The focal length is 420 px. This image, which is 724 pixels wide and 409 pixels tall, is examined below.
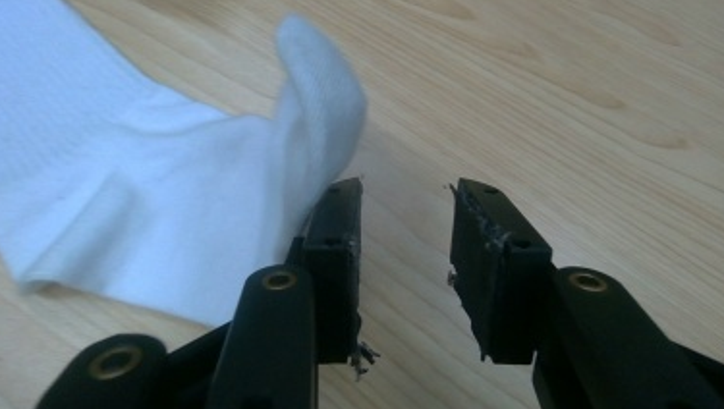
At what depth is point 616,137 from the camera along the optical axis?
192 millimetres

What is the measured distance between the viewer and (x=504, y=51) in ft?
0.664

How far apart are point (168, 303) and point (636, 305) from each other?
138mm

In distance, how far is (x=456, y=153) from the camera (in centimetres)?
18.0

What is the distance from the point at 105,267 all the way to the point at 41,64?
0.303 feet

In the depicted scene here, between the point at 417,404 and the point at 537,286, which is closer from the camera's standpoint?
the point at 537,286

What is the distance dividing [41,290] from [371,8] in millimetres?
179

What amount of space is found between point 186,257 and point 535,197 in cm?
14.1

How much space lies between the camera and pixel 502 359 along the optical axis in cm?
8.0

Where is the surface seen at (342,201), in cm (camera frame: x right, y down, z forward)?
(-0.4, -0.1, 9.3)

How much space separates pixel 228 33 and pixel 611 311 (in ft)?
0.604

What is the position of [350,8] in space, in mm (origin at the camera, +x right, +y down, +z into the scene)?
(-5, -95, 200)

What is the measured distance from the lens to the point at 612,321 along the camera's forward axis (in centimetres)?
6.1

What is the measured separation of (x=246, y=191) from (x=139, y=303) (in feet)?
0.175

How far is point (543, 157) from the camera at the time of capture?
184 mm

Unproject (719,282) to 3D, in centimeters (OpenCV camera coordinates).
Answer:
(14.9, 3.3, 17.3)

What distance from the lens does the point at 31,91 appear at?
0.167 metres

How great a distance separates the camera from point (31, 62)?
0.559 feet

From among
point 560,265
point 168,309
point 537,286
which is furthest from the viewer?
point 560,265

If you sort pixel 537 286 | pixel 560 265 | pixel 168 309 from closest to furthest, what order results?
pixel 537 286
pixel 168 309
pixel 560 265

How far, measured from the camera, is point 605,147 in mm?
190

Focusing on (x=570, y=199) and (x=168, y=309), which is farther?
(x=570, y=199)

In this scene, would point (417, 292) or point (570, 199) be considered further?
point (570, 199)
